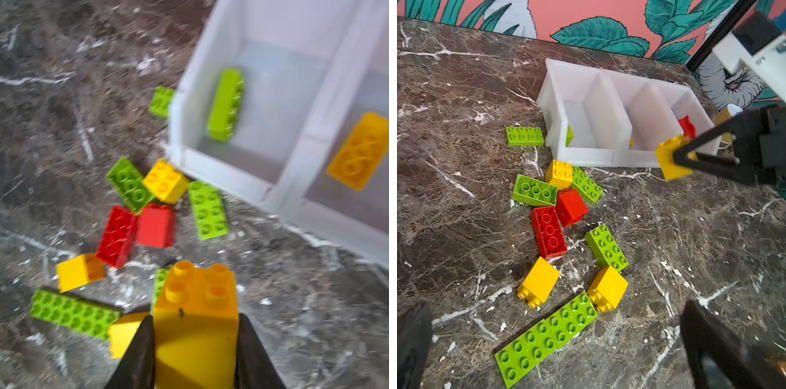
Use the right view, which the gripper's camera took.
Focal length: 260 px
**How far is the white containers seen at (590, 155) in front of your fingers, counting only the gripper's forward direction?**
32.6 centimetres

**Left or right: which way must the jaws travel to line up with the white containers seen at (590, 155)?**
right

